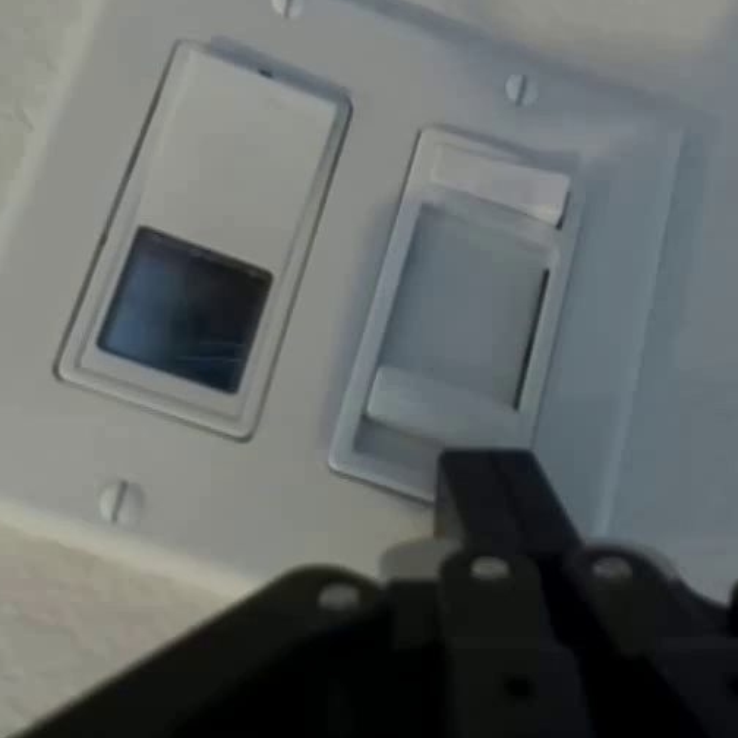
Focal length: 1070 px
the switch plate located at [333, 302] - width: 4.5 in.
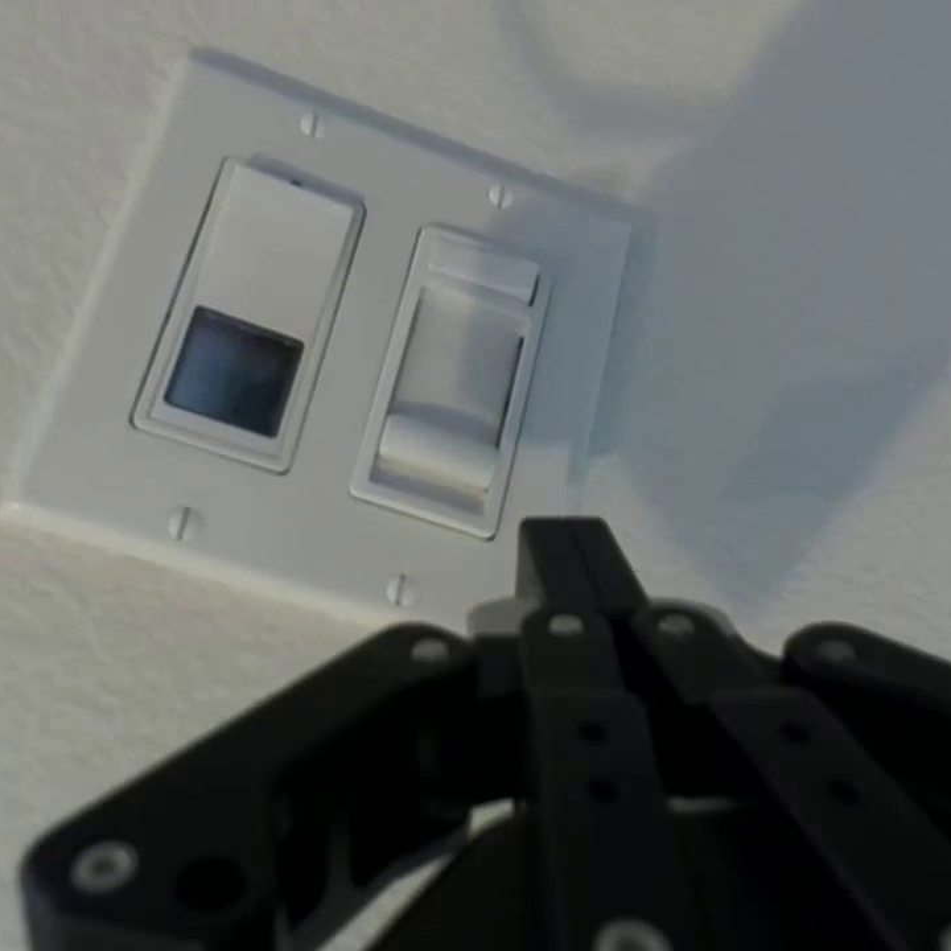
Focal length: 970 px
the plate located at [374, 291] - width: 4.5 in.
